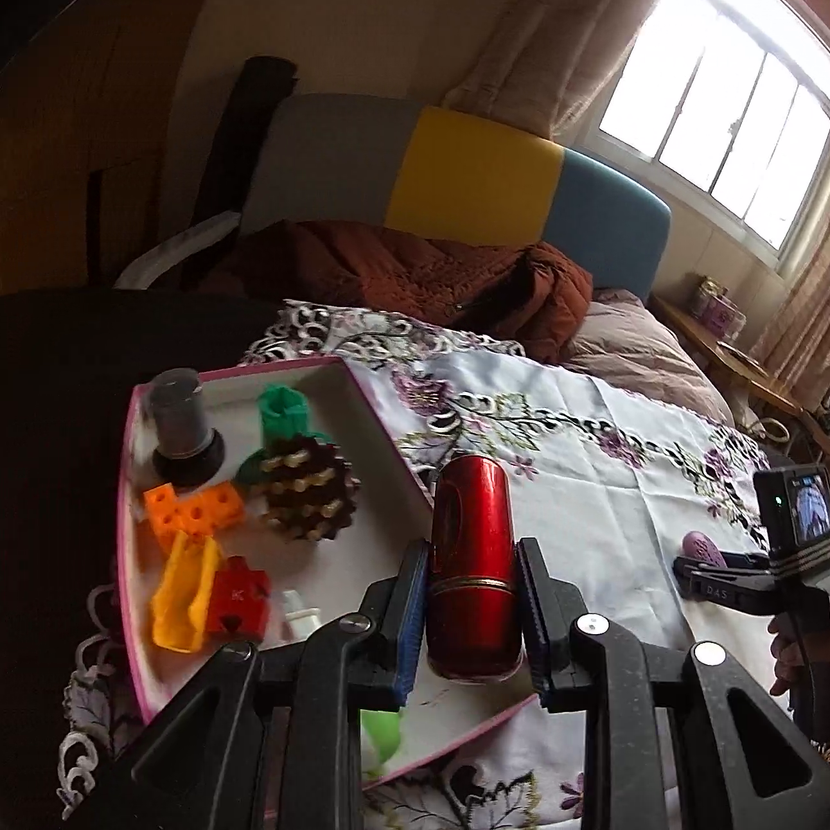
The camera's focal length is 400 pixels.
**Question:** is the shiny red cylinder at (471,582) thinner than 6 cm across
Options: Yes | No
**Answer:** Yes

